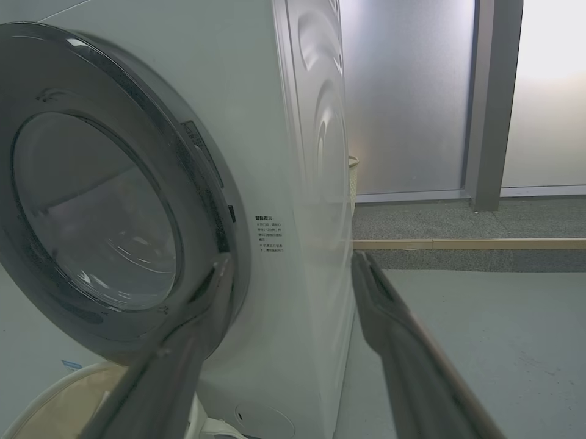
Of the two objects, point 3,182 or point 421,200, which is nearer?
point 3,182

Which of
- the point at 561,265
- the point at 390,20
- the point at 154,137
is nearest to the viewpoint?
the point at 154,137

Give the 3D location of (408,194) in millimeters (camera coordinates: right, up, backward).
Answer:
(423, 92, -1105)

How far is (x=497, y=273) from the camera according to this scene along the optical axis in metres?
0.85

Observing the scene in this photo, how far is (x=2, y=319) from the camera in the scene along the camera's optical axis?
3.166 ft

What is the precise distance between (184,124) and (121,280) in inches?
12.47

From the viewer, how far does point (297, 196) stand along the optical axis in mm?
315

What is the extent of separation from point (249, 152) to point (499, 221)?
2.996ft

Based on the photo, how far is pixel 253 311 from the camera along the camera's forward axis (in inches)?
15.24

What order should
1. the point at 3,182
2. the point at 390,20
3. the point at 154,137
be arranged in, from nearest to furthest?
1. the point at 154,137
2. the point at 3,182
3. the point at 390,20

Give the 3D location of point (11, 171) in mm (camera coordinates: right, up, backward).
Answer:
(-405, 69, -415)

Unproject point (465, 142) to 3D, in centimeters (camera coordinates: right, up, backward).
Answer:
(59.2, 26.6, -102.0)

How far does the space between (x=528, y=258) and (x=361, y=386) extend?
0.61m

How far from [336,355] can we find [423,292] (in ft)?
1.35

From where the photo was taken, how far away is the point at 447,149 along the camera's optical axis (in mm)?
1045

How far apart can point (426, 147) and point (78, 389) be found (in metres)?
1.14

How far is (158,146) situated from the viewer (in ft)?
0.97

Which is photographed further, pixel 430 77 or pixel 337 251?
pixel 430 77

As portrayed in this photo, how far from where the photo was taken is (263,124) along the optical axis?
0.28 metres

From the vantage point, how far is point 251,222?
331 mm

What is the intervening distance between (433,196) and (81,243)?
1041 mm

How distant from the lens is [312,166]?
36.3cm

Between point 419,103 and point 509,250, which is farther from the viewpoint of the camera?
point 419,103
